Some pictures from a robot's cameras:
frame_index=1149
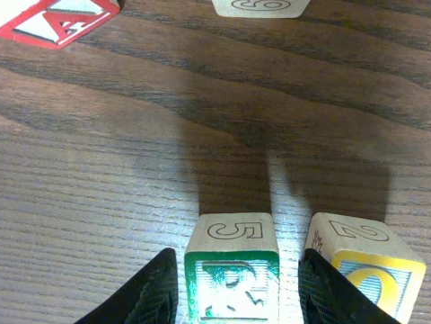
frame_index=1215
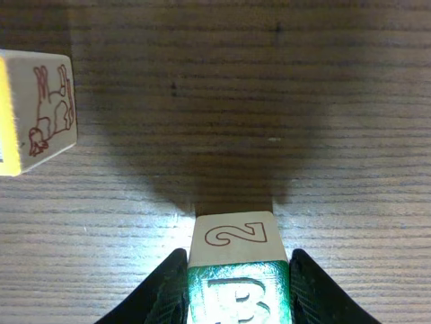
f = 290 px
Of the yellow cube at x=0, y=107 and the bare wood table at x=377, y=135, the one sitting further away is the bare wood table.
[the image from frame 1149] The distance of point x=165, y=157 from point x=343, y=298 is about 8.0cm.
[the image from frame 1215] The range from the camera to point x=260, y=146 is 10.3cm.
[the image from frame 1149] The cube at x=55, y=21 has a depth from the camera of 9.4cm.
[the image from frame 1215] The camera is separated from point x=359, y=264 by 11.8cm.
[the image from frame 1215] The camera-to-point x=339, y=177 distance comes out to 10.6cm.
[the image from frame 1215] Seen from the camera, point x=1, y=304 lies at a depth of 12.7cm.
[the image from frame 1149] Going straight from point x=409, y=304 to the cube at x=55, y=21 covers 14.1cm.
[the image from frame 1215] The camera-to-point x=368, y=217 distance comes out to 11.1cm.
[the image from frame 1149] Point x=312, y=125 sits 10.8cm from the camera.
